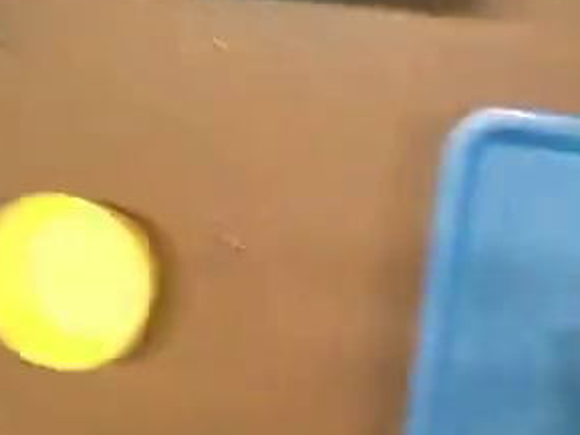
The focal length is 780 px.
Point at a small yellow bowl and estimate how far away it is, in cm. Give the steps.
Pixel: (63, 268)
Opposite edges: (38, 362), (85, 200)
Apparent span = √((85 - 38)² + (362 - 200)²) = 169 px
Real span ≈ 11.7 cm
Distance from the camera = focal length · real span / apparent span = 780 · 11.7 / 169 = 54.0 cm
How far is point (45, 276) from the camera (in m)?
0.547
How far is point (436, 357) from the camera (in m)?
0.515
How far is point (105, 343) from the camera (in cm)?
53.7
